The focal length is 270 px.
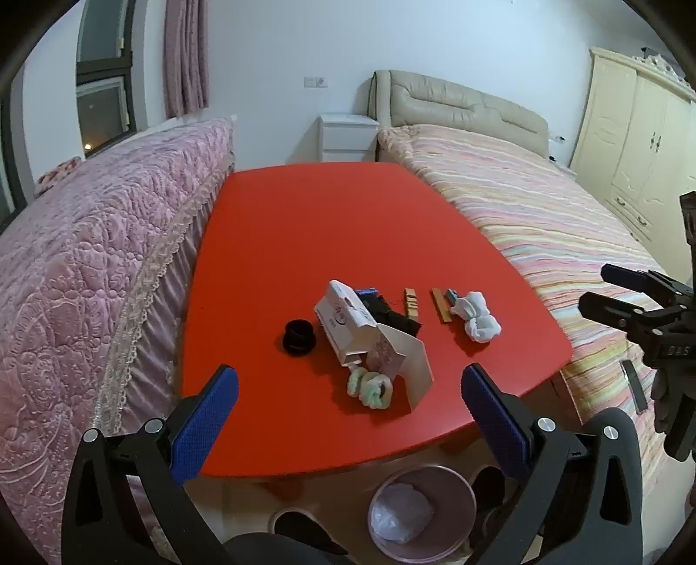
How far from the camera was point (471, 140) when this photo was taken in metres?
1.35

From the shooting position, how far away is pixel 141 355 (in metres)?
0.25

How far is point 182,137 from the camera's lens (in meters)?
0.39

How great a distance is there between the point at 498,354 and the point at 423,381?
0.15 meters

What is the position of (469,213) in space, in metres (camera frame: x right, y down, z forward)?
(0.355, -0.243, 0.721)

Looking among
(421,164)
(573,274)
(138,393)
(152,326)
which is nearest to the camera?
(138,393)

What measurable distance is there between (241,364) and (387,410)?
6.26 inches

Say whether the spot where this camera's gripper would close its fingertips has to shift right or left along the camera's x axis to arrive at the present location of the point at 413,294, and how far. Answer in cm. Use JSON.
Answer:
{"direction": "right", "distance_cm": 8.3}

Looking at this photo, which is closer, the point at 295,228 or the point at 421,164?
the point at 295,228

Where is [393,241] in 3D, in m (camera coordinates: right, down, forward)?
(0.073, -0.091, 0.444)

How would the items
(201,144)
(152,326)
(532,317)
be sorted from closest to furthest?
(152,326) → (532,317) → (201,144)

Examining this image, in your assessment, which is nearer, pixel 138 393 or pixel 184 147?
pixel 138 393

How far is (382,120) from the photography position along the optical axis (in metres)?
1.49

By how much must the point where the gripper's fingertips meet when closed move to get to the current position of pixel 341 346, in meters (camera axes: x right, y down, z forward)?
(-0.008, 0.013, 0.117)

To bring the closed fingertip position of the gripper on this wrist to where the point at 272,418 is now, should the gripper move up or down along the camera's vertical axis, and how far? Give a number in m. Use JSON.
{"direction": "down", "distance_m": 0.082}

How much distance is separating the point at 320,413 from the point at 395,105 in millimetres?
1848

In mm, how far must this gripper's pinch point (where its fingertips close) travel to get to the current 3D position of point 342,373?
145

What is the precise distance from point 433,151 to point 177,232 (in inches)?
48.70

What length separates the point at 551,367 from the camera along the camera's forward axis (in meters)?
0.28

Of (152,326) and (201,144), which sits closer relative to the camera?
(152,326)

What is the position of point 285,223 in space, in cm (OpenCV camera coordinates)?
(-11.9, -13.0, 46.3)

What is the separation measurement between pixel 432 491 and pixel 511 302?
45.9 cm

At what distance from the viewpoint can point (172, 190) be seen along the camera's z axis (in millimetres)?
324

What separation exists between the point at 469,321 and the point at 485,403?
23.5 cm

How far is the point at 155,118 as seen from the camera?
39.51 inches

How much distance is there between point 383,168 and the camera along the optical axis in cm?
72.3

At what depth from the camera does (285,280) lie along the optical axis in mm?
358
